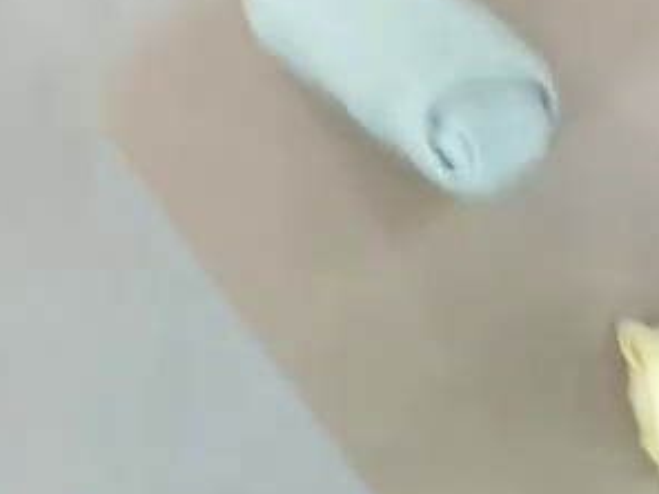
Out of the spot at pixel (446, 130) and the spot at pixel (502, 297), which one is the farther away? The spot at pixel (502, 297), it's more distant.
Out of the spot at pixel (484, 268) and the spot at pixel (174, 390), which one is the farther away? The spot at pixel (174, 390), it's more distant.
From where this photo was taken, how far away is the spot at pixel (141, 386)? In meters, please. Approximately 1.53 m.
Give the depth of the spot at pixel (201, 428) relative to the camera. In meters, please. I'd say 1.50 m.
